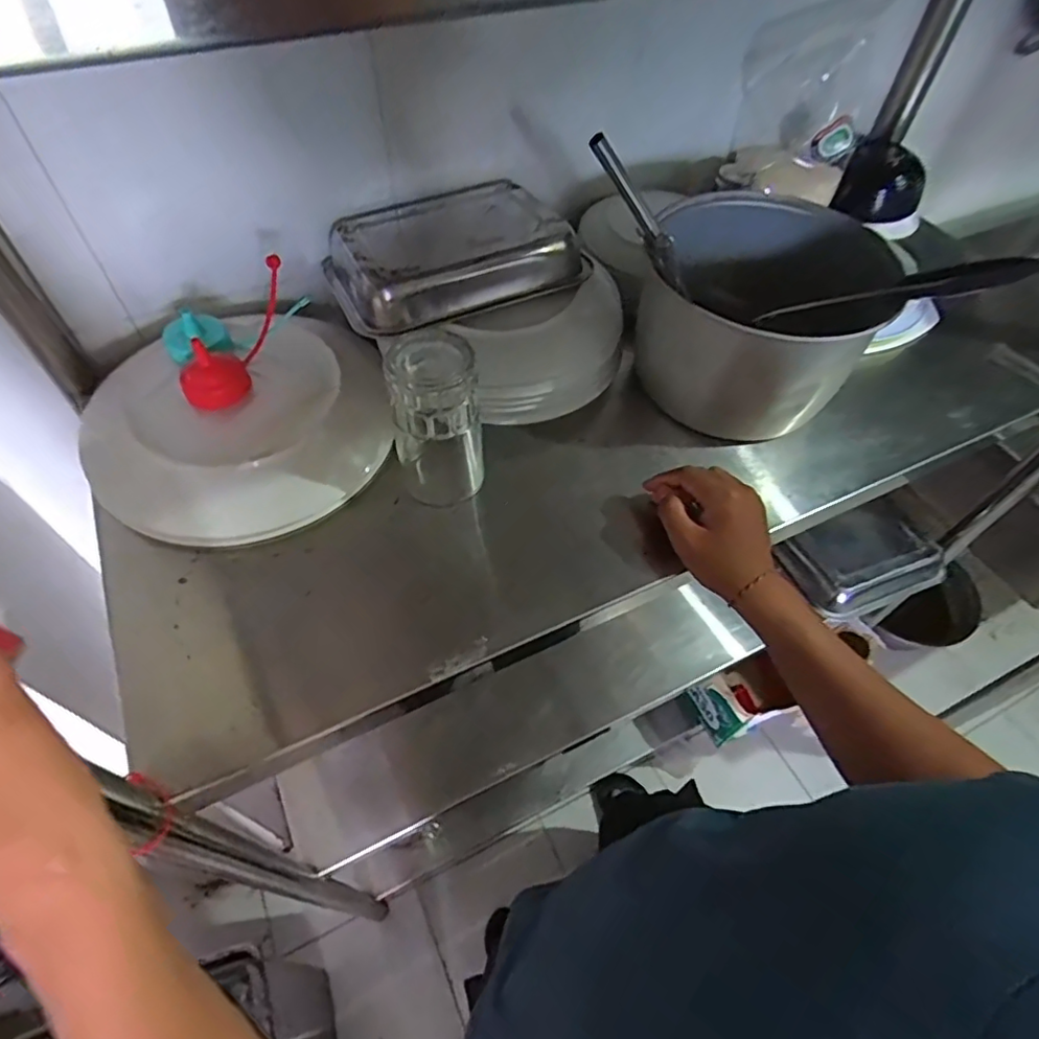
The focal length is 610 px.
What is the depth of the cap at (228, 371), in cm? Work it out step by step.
Edges: (267, 255), (218, 410)
Physical size ≈ 15.1 cm
Apparent size = √((267 - 218)² + (410 - 255)²) = 163 px
Depth = focal length · physical size / apparent size = 610 · 15.1 / 163 = 56.5 cm
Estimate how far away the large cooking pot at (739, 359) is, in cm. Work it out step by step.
Edges: (638, 306), (906, 306)
Physical size ≈ 26.9 cm
Apparent size = 906 - 638 = 268 px
Depth = focal length · physical size / apparent size = 610 · 26.9 / 268 = 61.2 cm
